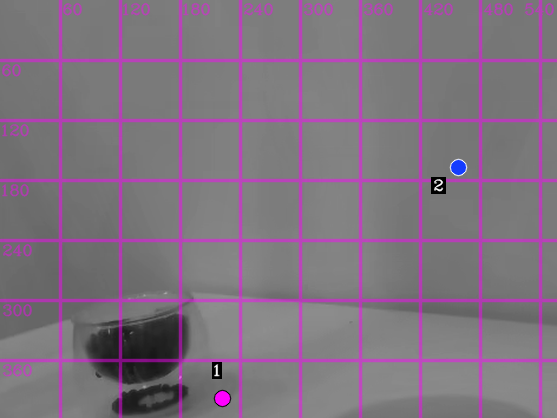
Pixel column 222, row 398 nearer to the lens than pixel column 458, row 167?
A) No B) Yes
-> B
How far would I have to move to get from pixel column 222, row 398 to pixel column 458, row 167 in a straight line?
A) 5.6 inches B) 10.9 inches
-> B
